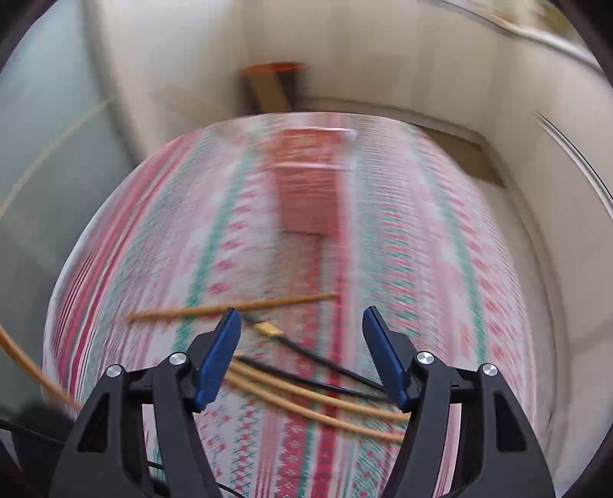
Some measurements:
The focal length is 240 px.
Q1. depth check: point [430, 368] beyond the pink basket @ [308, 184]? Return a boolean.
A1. false

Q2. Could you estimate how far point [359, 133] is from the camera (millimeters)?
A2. 398

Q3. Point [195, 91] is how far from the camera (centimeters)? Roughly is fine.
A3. 54

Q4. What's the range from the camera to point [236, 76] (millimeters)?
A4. 727

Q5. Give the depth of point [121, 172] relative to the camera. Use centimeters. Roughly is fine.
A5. 32

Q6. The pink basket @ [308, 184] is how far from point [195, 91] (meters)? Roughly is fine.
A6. 0.63

